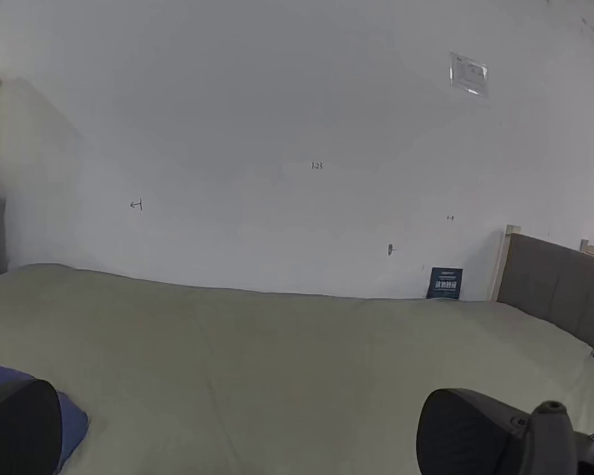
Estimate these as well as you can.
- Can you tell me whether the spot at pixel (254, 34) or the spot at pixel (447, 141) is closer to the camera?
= spot at pixel (254, 34)
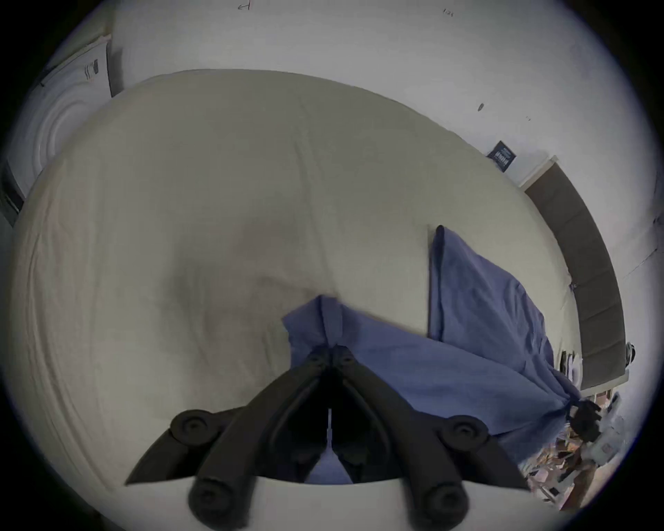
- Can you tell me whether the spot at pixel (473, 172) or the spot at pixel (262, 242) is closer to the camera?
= spot at pixel (262, 242)
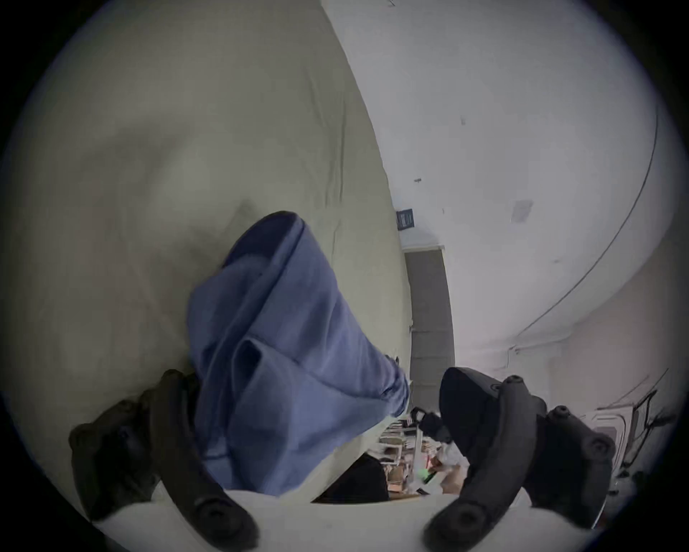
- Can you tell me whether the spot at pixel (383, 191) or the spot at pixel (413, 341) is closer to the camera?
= spot at pixel (383, 191)
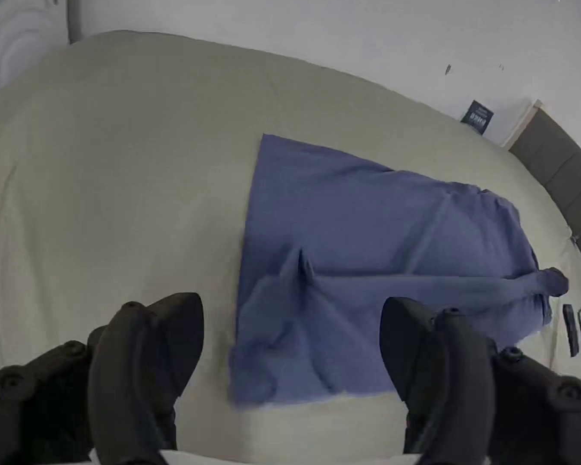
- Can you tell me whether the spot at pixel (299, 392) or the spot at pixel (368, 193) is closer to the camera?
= spot at pixel (299, 392)
